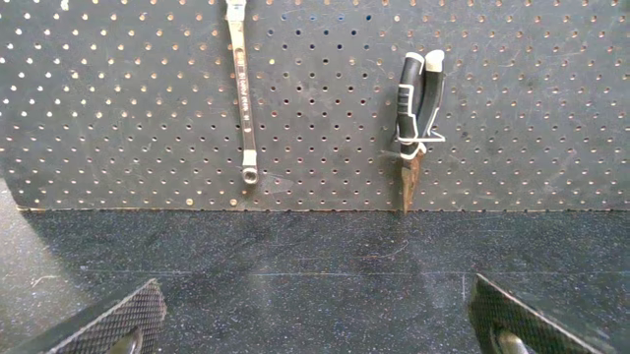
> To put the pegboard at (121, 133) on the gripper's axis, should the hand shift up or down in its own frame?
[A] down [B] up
[A]
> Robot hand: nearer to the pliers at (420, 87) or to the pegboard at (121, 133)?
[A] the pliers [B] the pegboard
[A]
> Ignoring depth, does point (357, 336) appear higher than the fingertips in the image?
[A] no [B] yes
[A]
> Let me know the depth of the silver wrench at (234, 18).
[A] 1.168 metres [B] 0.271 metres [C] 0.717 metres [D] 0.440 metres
[B]
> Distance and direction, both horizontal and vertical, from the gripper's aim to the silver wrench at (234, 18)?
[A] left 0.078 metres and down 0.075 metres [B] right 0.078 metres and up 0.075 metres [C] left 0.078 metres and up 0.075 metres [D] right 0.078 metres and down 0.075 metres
[C]
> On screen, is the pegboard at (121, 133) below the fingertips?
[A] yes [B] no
[B]
